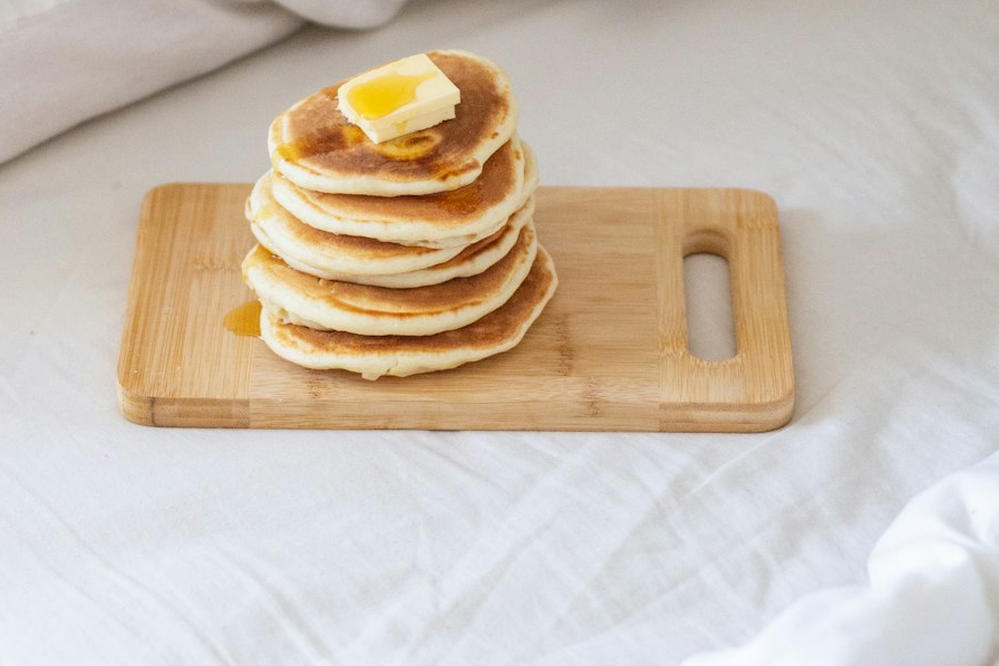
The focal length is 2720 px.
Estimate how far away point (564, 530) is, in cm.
101.3
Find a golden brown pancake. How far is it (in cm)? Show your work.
Pixel: (417, 349)
Opposite edges: (277, 353), (540, 312)
Apparent size = √((540 − 277)² + (353 − 312)²) = 266 px
True size ≈ 10.5 cm
Depth = focal length × true size / apparent size = 2720 × 10.5 / 266 = 107.4 cm
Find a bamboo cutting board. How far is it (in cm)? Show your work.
Pixel: (519, 388)
Opposite edges: (127, 333), (784, 318)
Apparent size = √((784 − 127)² + (333 − 318)²) = 657 px
True size ≈ 26.3 cm
Depth = focal length × true size / apparent size = 2720 × 26.3 / 657 = 108.9 cm
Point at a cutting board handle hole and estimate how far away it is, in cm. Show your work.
Pixel: (707, 302)
Opposite edges: (694, 239), (714, 359)
Apparent size = √((714 − 694)² + (359 − 239)²) = 122 px
True size ≈ 5.1 cm
Depth = focal length × true size / apparent size = 2720 × 5.1 / 122 = 113.7 cm
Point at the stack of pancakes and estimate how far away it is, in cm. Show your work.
Pixel: (400, 235)
Opposite edges: (263, 316), (533, 155)
Apparent size = √((533 − 263)² + (316 − 155)²) = 314 px
True size ≈ 12.3 cm
Depth = focal length × true size / apparent size = 2720 × 12.3 / 314 = 106.5 cm
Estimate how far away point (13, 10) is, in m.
1.17
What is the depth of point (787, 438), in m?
1.06
